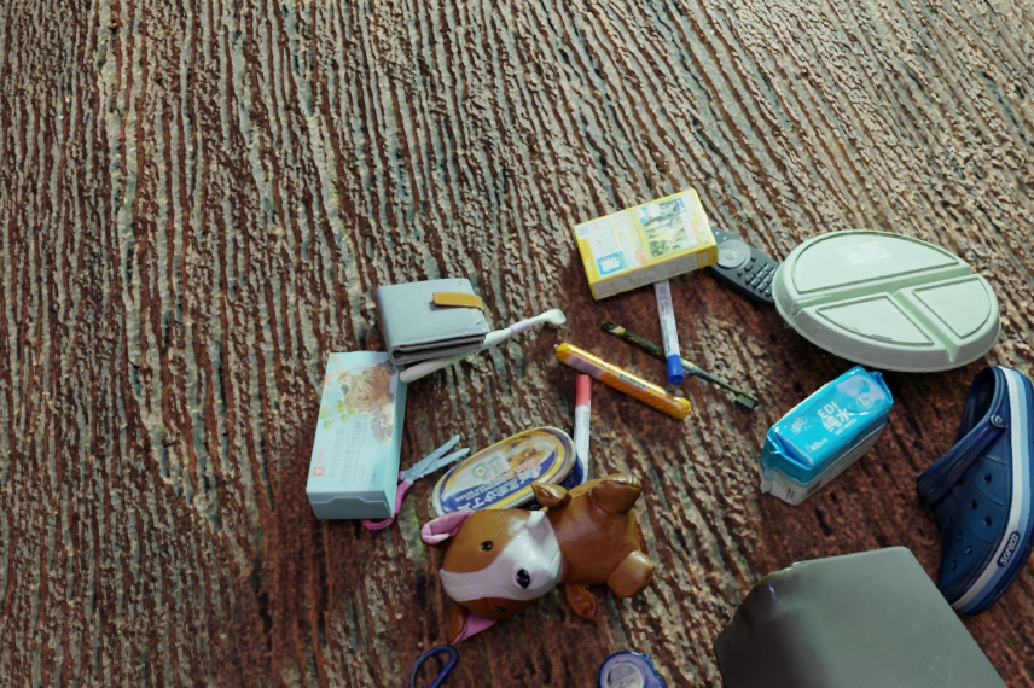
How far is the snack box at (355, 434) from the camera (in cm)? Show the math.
Opposite edges: (369, 350), (347, 519)
Physical size parallel to the image plane: about 16.7 cm
Apparent size = sqrt((369 - 347)^2 + (519 - 350)^2) = 170 px
Focal length: about 1110 px
Distance = focal length * physical size / apparent size = 1110 * 16.7 / 170 = 109.0 cm
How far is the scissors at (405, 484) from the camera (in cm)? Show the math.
Opposite edges: (362, 526), (459, 438)
Physical size parallel to the image plane: about 13.0 cm
Apparent size = sqrt((459 - 362)^2 + (526 - 438)^2) = 131 px
Distance = focal length * physical size / apparent size = 1110 * 13.0 / 131 = 110.2 cm
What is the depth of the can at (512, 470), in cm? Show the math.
Opposite edges: (433, 509), (573, 444)
Physical size parallel to the image plane: about 14.7 cm
Apparent size = sqrt((573 - 433)^2 + (509 - 444)^2) = 154 px
Distance = focal length * physical size / apparent size = 1110 * 14.7 / 154 = 106.0 cm
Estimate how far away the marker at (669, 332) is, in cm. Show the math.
Opposite edges: (662, 280), (677, 385)
Physical size parallel to the image plane: about 10.9 cm
Apparent size = sqrt((677 - 662)^2 + (385 - 280)^2) = 106 px
Distance = focal length * physical size / apparent size = 1110 * 10.9 / 106 = 114.1 cm
